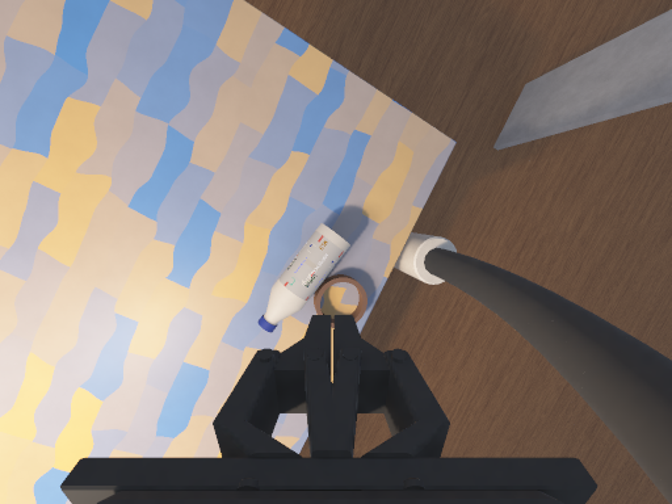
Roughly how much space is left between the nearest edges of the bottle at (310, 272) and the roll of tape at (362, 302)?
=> 0.8 cm
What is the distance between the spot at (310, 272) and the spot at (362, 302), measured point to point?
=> 12.2 cm
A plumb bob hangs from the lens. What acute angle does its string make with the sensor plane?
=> 76°
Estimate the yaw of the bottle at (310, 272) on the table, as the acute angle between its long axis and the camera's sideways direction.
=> 52°
